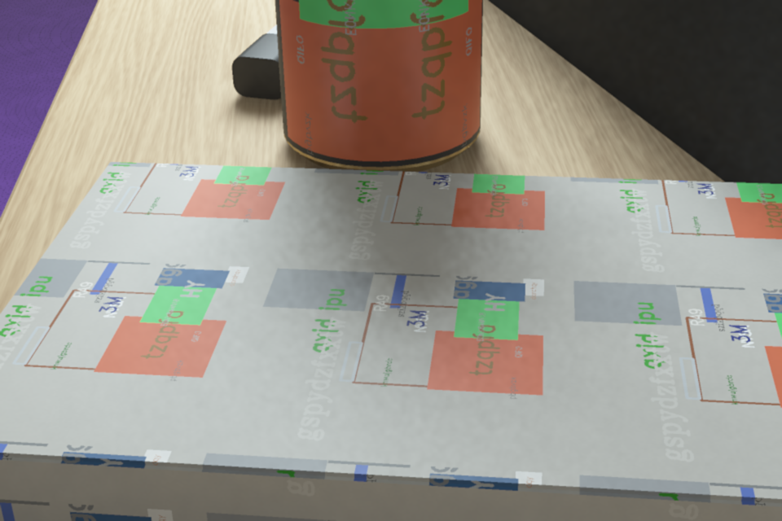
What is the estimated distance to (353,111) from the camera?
0.377 m

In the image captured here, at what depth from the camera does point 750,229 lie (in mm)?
313

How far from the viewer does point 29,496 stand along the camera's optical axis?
0.800 feet

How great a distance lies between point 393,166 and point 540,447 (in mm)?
163

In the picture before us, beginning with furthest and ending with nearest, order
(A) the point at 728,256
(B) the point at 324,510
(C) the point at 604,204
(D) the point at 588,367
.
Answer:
(C) the point at 604,204 > (A) the point at 728,256 > (D) the point at 588,367 > (B) the point at 324,510

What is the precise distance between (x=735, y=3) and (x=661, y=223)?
8.5cm

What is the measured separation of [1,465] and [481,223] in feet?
0.445

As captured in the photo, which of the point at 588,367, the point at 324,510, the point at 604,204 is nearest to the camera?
the point at 324,510

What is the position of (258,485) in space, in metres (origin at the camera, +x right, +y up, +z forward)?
(-0.025, -0.043, 0.236)

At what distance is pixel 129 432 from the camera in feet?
0.803

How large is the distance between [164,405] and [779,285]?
0.144 meters

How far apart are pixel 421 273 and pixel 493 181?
5.3cm

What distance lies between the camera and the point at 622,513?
9.01 inches

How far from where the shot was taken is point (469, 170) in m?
0.393

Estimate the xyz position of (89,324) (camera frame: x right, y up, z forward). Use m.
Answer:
(-0.068, -0.015, 0.280)

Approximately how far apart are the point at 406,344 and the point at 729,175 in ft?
0.510

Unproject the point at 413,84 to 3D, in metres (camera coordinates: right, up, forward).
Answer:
(0.007, 0.053, 0.373)

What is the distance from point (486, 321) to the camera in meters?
0.278

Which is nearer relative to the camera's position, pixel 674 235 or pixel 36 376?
pixel 36 376

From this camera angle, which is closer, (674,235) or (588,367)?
(588,367)

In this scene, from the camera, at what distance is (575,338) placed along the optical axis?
271 millimetres

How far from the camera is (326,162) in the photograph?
15.34 inches
